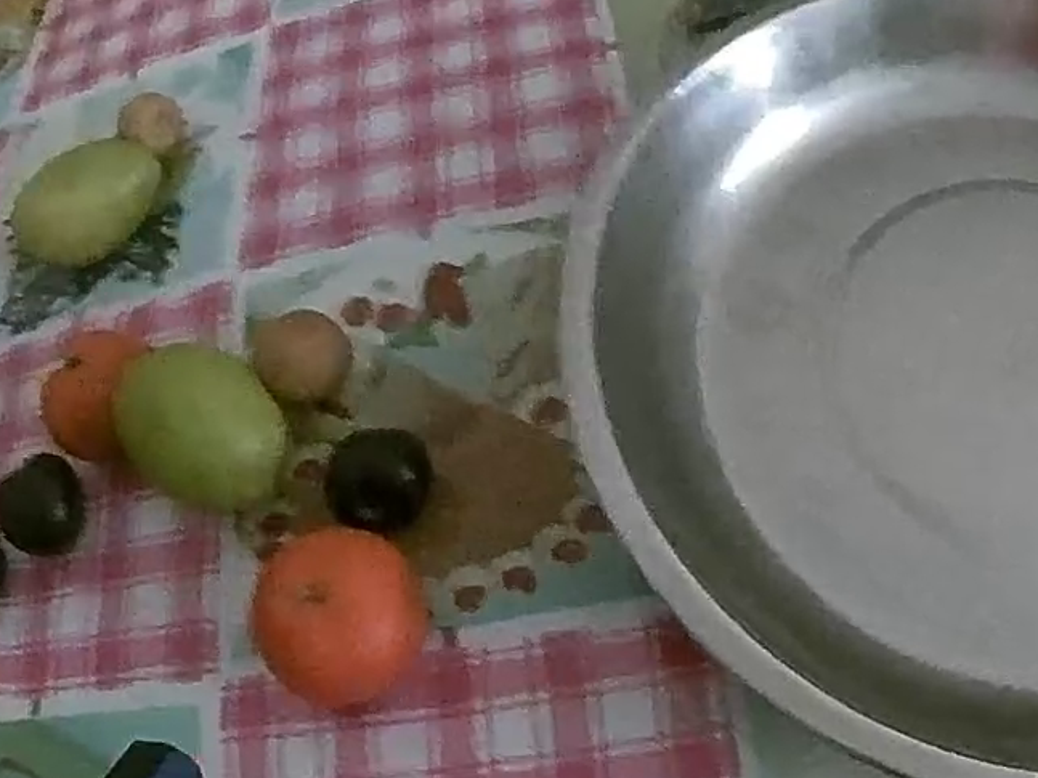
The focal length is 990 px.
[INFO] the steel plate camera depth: 0.228 m
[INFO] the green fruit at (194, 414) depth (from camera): 0.221 m
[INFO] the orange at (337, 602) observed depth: 0.197 m
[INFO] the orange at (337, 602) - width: 0.038 m
